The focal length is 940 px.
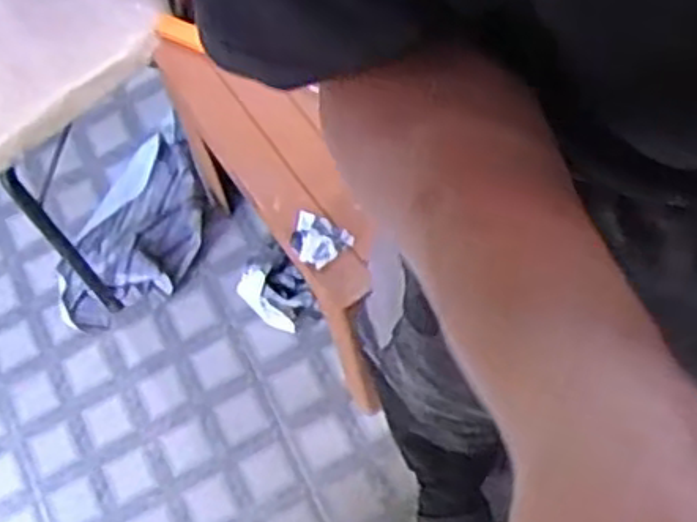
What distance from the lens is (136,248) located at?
157.2 centimetres

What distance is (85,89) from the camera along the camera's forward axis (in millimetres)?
1256

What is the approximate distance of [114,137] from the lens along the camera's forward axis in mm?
1688

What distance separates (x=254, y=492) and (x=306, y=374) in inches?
8.05

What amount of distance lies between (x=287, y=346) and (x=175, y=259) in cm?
24.1

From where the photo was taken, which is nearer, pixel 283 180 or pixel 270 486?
pixel 283 180

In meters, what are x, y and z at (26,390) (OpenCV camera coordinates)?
(-0.528, 0.212, 1.520)

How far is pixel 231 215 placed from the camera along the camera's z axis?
5.286 ft

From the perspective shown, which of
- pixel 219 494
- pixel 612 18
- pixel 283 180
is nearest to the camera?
pixel 612 18

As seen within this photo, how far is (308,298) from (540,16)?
1202 millimetres

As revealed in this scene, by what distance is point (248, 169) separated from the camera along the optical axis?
1129 mm

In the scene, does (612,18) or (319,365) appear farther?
(319,365)

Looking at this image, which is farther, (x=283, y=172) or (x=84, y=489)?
(x=84, y=489)

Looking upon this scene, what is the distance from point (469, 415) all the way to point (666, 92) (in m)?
0.414

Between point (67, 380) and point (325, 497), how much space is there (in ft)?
1.515

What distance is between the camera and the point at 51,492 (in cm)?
146.3

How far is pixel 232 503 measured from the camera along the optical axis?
4.745 ft

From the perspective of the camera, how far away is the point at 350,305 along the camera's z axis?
3.589ft

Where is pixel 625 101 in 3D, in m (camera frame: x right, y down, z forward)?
(0.103, -0.059, 0.349)

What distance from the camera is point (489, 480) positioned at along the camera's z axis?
1.412 metres

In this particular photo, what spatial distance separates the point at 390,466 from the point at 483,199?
48.03 inches

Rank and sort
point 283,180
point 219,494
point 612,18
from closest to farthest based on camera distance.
point 612,18 → point 283,180 → point 219,494

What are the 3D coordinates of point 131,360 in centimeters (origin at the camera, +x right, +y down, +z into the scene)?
(-35.7, 16.4, 153.3)
